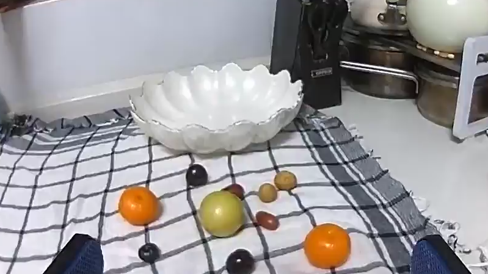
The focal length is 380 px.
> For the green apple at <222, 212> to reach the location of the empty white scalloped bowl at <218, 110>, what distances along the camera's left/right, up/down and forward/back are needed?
left 0.034 m; up 0.114 m; forward 0.306 m
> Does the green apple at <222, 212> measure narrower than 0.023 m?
nope
